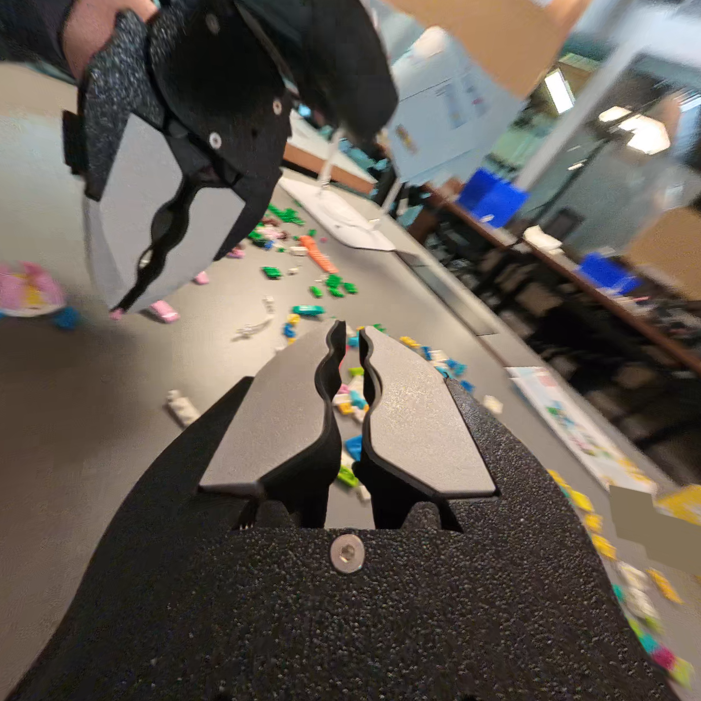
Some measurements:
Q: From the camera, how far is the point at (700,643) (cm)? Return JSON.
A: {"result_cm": 24}
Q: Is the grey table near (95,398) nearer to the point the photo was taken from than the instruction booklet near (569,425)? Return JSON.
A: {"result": true}
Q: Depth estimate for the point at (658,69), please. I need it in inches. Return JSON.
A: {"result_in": 104}
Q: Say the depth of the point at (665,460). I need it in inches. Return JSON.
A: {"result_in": 106}
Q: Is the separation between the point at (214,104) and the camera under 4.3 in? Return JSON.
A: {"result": false}
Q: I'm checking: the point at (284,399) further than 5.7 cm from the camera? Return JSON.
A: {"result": true}
